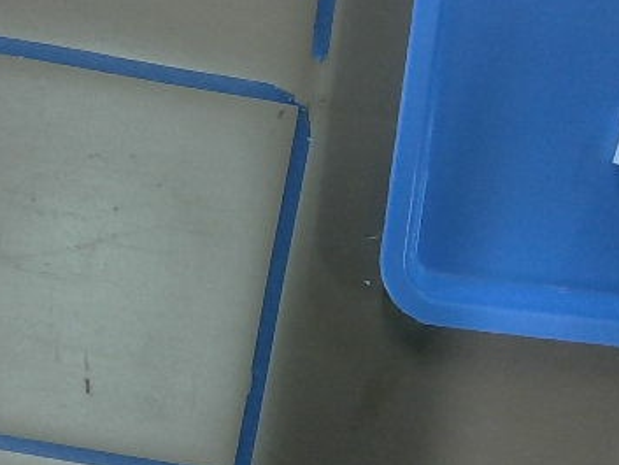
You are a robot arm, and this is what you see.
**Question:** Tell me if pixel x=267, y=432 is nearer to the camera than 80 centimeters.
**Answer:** Yep.

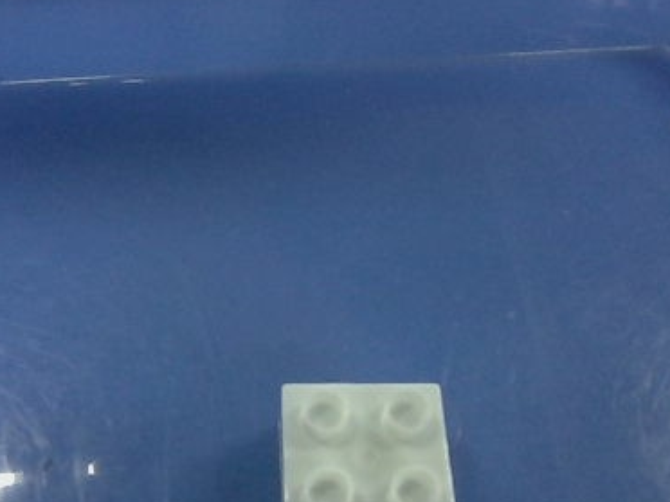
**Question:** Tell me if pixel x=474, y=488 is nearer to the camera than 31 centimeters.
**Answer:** Yep.

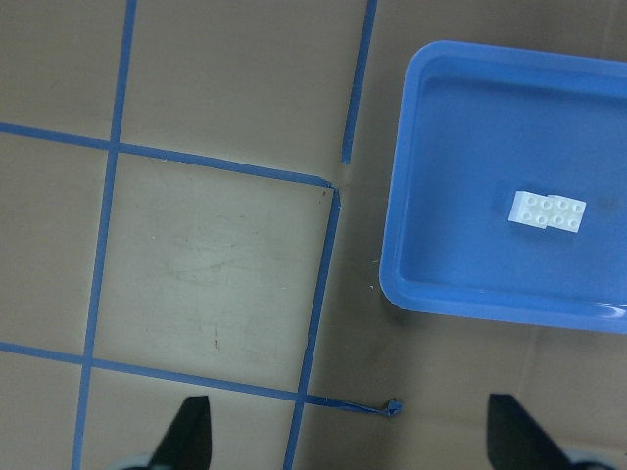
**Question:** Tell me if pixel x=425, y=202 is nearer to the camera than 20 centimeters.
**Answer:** Nope.

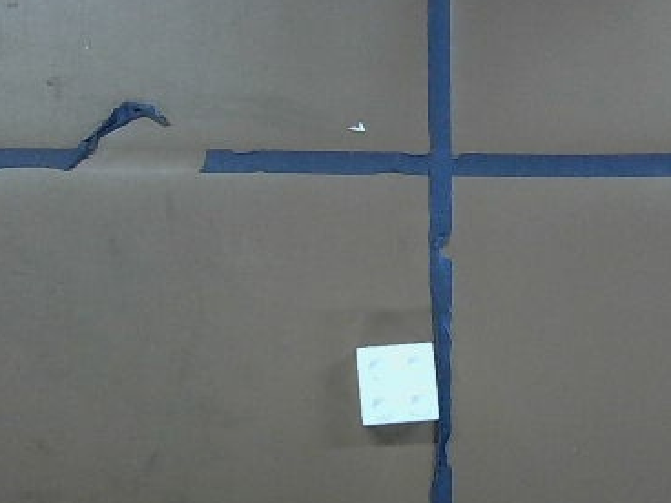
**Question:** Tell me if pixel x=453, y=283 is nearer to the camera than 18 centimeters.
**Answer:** Nope.

